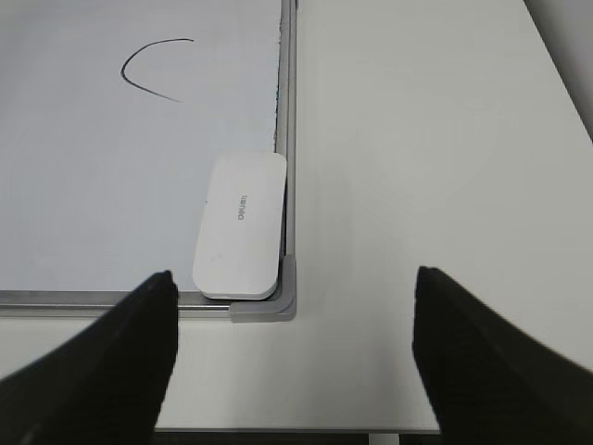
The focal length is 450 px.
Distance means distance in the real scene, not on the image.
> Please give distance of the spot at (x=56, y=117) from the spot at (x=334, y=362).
Looks like 349 millimeters.
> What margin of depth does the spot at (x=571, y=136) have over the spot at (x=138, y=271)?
Roughly 84 millimeters farther from the camera.
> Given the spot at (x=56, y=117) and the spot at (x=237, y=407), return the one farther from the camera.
The farther one is the spot at (x=56, y=117).
